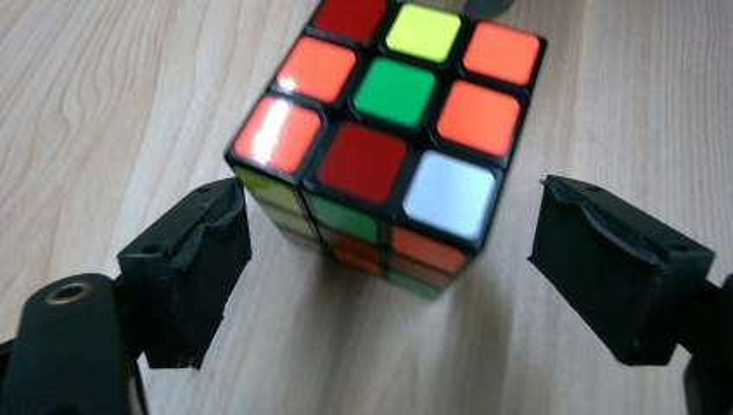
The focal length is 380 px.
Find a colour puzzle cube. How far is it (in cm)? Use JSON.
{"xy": [372, 147], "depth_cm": 7.9}
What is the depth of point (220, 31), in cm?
16.7
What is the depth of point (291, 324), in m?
0.12
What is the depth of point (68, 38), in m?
0.17
